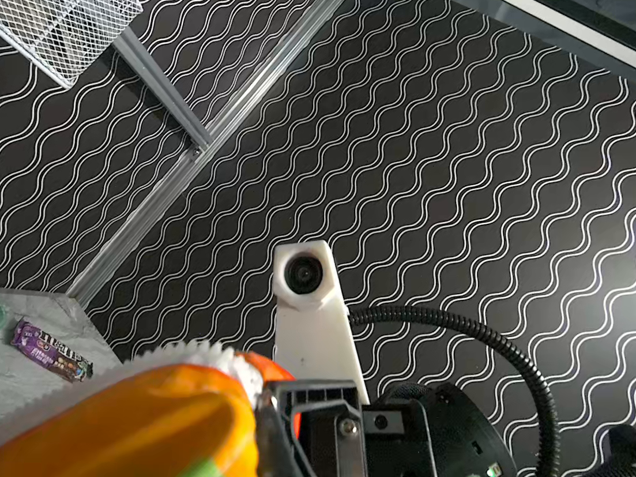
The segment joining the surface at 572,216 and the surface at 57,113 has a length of 31.2 inches.
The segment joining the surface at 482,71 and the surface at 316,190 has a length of 14.4 inches.
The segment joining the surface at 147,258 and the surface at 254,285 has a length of 9.6 inches.
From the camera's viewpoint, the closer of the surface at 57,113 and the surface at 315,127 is the surface at 57,113.
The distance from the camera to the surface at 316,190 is 29.6 inches.
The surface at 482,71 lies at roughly 29.4 inches from the camera.
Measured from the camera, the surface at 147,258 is 30.6 inches away.
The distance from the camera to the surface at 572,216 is 26.8 inches.
